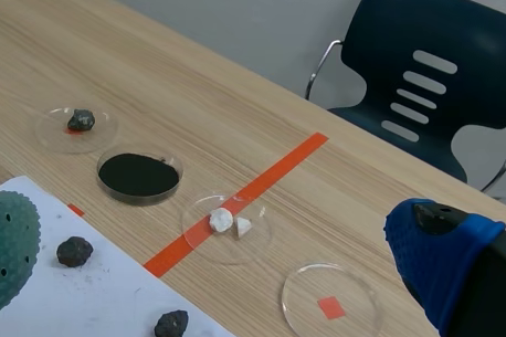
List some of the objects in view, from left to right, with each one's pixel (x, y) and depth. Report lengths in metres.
- clear petri dish: [51, 130]; 0.490 m
- black rock: [73, 252]; 0.362 m
- black rock: [82, 119]; 0.495 m
- black powder dish: [133, 175]; 0.458 m
- orange tape strip: [199, 232]; 0.423 m
- white chalk piece: [221, 219]; 0.434 m
- clear petri dish: [227, 246]; 0.417 m
- white chalk piece: [242, 225]; 0.428 m
- orange tape strip: [330, 307]; 0.388 m

